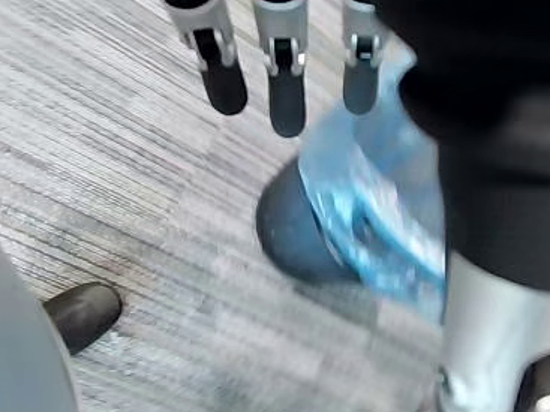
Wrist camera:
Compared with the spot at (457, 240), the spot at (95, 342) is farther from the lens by 485 mm.
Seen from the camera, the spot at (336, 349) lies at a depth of 641 mm.
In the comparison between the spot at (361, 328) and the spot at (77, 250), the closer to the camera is the spot at (77, 250).
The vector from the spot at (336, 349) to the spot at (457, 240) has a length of 612 mm.
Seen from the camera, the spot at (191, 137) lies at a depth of 632 mm.
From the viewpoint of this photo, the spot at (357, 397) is 638 mm away.
